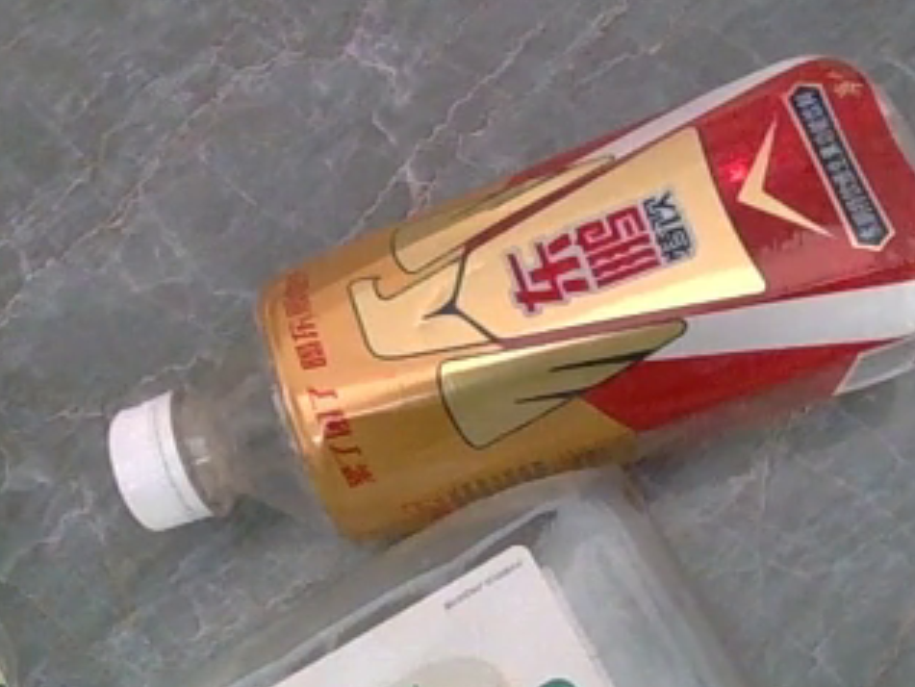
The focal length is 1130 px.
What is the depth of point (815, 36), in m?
0.304
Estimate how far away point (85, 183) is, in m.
0.334
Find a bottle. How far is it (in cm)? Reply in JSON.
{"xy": [737, 255], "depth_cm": 22.1}
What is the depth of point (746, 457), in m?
0.272
